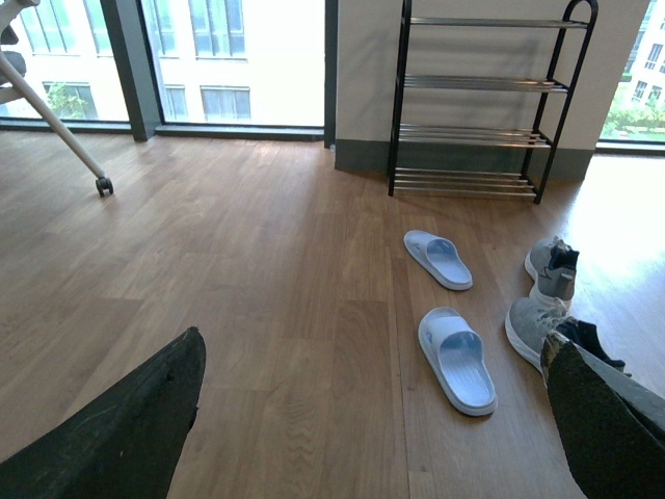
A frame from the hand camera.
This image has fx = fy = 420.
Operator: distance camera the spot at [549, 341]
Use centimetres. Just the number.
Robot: 9.4
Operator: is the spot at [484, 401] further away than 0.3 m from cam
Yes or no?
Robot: yes
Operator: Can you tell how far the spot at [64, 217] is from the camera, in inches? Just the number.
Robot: 49.4
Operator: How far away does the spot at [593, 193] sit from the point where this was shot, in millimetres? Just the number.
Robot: 1382
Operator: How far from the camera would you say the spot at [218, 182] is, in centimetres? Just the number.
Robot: 147.8
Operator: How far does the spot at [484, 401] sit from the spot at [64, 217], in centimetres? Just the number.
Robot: 126.3
